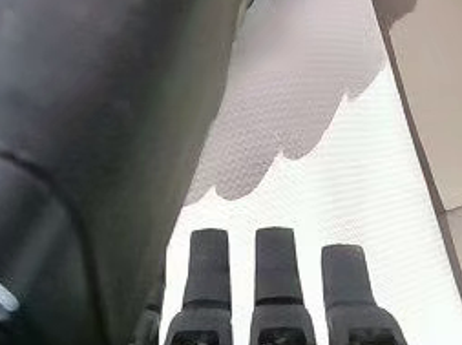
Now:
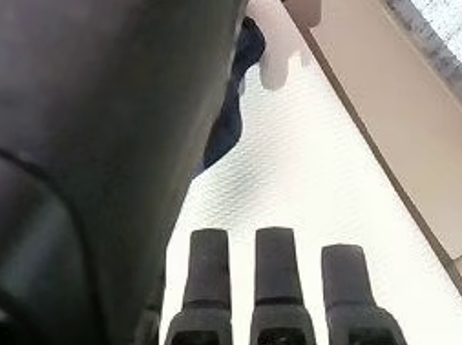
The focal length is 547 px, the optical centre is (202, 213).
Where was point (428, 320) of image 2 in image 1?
[404, 261]
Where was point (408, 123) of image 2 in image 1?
[440, 62]
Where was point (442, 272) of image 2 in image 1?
[433, 220]
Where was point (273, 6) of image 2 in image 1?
out of view
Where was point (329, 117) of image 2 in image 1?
[360, 33]
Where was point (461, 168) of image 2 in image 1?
out of view
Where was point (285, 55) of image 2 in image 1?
out of view
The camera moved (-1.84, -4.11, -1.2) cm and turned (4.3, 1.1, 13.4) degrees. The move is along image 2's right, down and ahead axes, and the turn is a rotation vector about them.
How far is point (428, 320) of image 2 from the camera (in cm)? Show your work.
In image 1: (404, 261)
Lens distortion: small
Without the rotation = (404, 261) rotated by (-4.3, -1.1, -13.4) degrees = (404, 255)
Parallax in y = 255 − 320 = -65 px
Pixels from centre = 255 − 213 = 42 px
Depth = (focal length × move down − pixels from centre × move ahead) ÷ parallax = (547 × (-4.11) − 42 × (-1.2)) ÷ (-65) = (-2248.17 − (-50.4)) ÷ (-65) = -2197.77 ÷ (-65) = 33.8 cm
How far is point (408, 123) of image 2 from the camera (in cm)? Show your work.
In image 1: (440, 62)
Lens distortion: small
Without the rotation = (440, 62) rotated by (-4.3, -1.1, -13.4) degrees = (387, 58)
Parallax in y = 58 − 123 = -65 px
Pixels from centre = 58 − 213 = -155 px
Depth = (focal length × move down − pixels from centre × move ahead) ÷ parallax = (547 × (-4.11) − (-155) × (-1.2)) ÷ (-65) = (-2248.17 − 186) ÷ (-65) = -2434.17 ÷ (-65) = 37.4 cm
